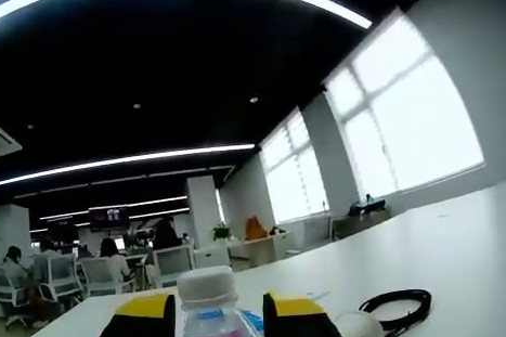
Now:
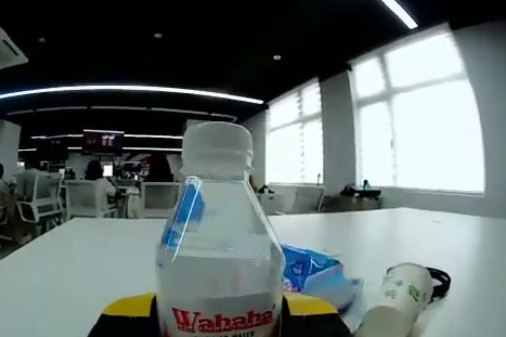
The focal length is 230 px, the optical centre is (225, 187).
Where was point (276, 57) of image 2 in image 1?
[253, 100]
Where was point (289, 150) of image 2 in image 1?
[290, 185]
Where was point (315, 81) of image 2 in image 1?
[297, 111]
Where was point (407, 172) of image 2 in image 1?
[405, 172]
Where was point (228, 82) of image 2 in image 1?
[215, 135]
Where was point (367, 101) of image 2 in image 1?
[349, 115]
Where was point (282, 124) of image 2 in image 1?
[277, 161]
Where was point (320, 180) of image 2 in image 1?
[325, 207]
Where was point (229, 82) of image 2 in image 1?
[216, 135]
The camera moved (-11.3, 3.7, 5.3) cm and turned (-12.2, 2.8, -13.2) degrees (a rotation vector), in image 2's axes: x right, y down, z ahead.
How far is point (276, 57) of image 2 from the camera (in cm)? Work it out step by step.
Match in image 1: (253, 100)
Lens distortion: too large to triangulate
Depth by eye: about 352.7 cm
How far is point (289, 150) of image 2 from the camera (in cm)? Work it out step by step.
Match in image 1: (290, 185)
Lens distortion: small
Corrected for the turn = (290, 185) rotated by (12.2, -2.8, 13.2) degrees = (284, 150)
Shift in x = 284 - 289 = -5 px, too small to triangulate
Depth by eye: about 465.4 cm
